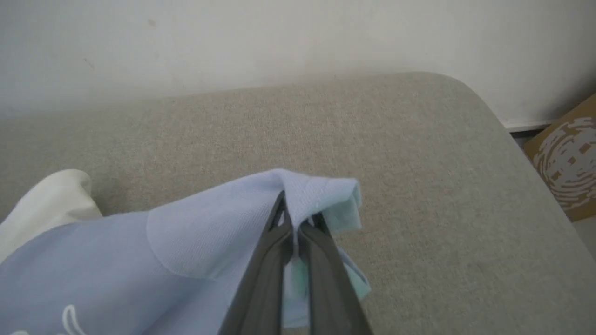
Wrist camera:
As the crow flies, the surface at (54, 43) to the surface at (273, 70) is 31.6 centimeters.
Relative to the surface at (235, 117), the surface at (260, 46) is further back by 7.2 centimeters.
The distance between the camera and the surface at (314, 55) comes out to 38.6 centimeters.
The distance from the camera to the surface at (54, 43) is 30.7 centimeters.
The surface at (273, 70) has a depth from the camera of 40.0 centimeters.
Going straight from the surface at (314, 55) to the surface at (408, 130) covers 20.9 centimeters.
